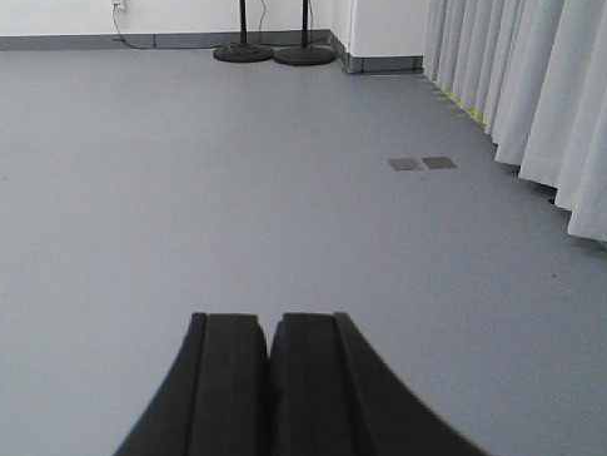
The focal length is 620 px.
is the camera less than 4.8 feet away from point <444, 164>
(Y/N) N.
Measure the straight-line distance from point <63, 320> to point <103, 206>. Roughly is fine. 2 feet.
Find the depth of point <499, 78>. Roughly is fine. 8 feet.
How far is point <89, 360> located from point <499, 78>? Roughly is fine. 6 feet.
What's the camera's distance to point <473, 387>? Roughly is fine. 5 feet.
